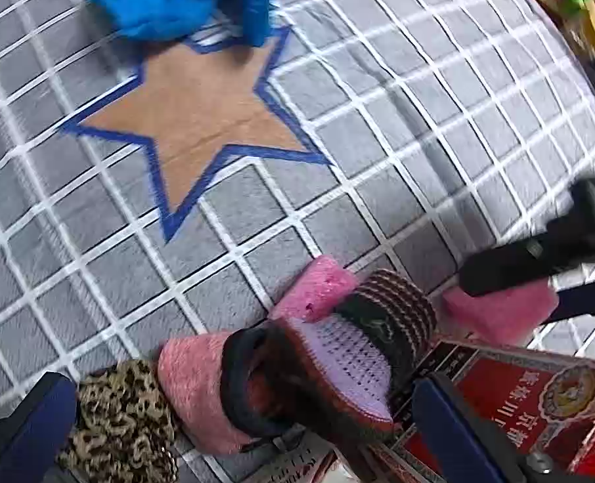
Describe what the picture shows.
A grey cloth with a white grid pattern holds a brown star outlined in blue, knitted and leopard-print fabric items, pink objects and red printed packaging, with dark gripper parts at the edges.
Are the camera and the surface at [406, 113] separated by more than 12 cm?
Yep.
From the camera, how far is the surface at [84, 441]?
14.7 cm.
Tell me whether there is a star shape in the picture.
Yes, there is.
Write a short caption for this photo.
Assorted items on a checked cloth
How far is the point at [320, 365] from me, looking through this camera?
15.0 cm.
